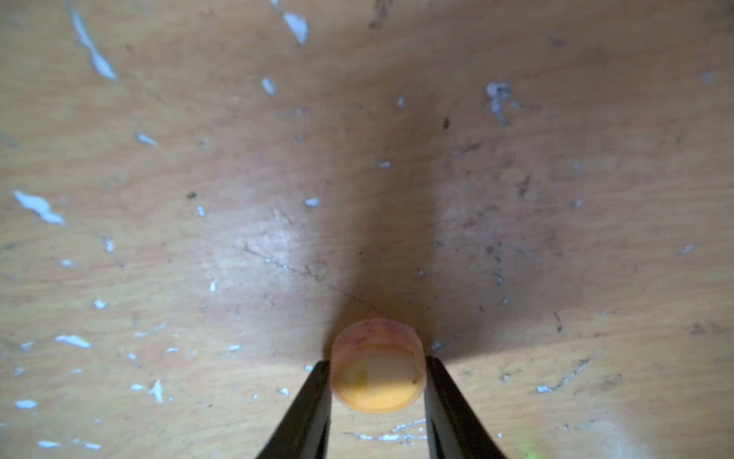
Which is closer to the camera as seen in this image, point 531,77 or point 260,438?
point 531,77

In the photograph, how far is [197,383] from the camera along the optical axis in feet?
0.327

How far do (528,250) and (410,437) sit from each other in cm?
10.0

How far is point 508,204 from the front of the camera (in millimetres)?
71

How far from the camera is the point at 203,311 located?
8.4 centimetres

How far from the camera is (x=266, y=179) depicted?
66mm

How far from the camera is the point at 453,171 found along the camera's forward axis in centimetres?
6.6

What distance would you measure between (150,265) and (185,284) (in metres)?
0.011

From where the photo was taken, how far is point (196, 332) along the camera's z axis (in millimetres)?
88

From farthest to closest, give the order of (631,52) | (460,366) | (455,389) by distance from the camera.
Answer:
(460,366)
(455,389)
(631,52)

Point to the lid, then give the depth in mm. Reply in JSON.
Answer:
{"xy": [377, 366], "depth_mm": 82}

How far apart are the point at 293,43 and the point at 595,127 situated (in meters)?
0.073

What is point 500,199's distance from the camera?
0.230 ft

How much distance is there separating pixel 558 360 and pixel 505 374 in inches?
0.81

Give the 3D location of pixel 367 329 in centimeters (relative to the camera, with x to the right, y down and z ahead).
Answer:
(-0.1, 3.2, 8.5)

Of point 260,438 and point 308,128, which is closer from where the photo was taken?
point 308,128

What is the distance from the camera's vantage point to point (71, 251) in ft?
0.240

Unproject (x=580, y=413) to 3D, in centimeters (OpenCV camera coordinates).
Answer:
(9.4, 7.9, 11.6)
